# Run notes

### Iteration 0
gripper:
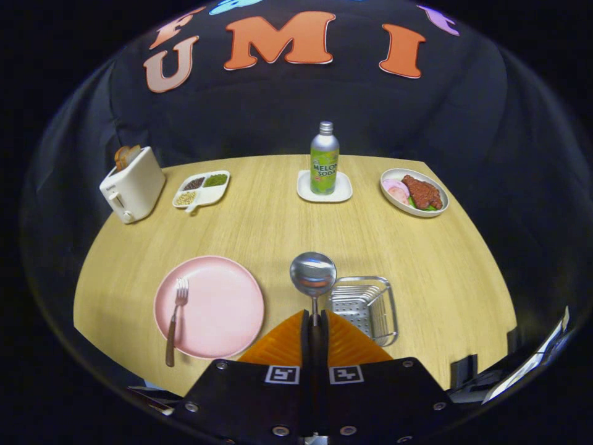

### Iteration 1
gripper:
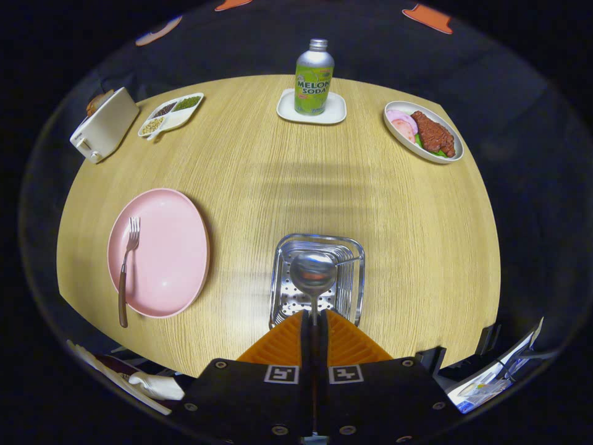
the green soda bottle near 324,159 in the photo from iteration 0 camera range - 15.6 inches
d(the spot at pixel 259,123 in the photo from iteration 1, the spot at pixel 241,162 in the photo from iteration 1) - 4.2 inches
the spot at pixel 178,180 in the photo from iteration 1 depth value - 11.6 inches
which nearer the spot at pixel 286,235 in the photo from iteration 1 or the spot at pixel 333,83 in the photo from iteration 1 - the spot at pixel 286,235 in the photo from iteration 1
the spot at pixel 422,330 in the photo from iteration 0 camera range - 9.0 inches
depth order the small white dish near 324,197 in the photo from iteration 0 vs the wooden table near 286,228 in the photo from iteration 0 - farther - the small white dish
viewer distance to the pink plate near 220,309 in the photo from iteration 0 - 11.1 inches
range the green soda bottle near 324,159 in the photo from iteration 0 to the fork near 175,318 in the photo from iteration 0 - 17.3 inches
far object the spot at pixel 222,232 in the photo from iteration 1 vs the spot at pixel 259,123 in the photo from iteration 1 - the spot at pixel 259,123 in the photo from iteration 1
